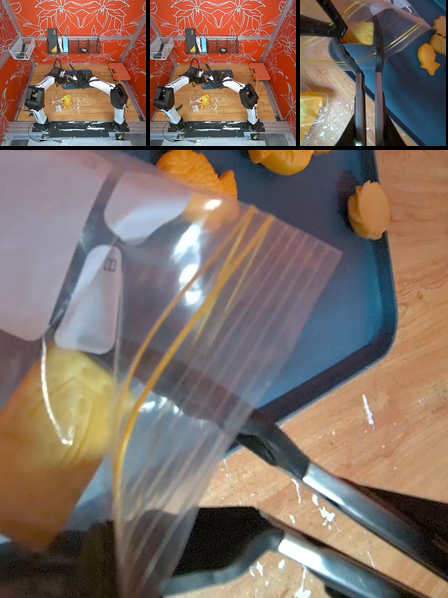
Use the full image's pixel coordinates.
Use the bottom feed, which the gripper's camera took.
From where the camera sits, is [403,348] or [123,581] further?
[403,348]

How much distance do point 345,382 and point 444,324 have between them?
20.6 centimetres

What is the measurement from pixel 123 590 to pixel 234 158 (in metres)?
0.237

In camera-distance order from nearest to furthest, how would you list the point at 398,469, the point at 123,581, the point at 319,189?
1. the point at 123,581
2. the point at 319,189
3. the point at 398,469

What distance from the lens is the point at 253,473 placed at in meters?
0.272

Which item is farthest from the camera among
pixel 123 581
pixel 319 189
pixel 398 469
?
pixel 398 469

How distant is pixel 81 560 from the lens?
0.261ft

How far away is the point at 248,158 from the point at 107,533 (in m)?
0.237

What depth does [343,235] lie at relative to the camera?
1.067 ft

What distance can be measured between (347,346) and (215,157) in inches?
6.86

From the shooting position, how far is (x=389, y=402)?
1.284 ft

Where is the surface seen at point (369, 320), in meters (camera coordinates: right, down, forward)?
(0.113, -0.044, 0.354)

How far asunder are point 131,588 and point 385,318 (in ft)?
1.117

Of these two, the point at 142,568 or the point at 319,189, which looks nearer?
the point at 142,568

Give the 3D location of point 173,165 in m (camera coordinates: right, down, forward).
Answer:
(-0.027, -0.106, 0.197)

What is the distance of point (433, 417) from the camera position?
0.452 m

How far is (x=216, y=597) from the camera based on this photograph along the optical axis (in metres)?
0.254

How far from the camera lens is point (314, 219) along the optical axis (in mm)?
299

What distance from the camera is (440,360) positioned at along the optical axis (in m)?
0.463

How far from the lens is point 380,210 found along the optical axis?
331 millimetres

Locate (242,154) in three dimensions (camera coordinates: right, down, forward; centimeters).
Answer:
(1.1, -13.4, 24.6)

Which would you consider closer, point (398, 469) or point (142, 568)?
point (142, 568)
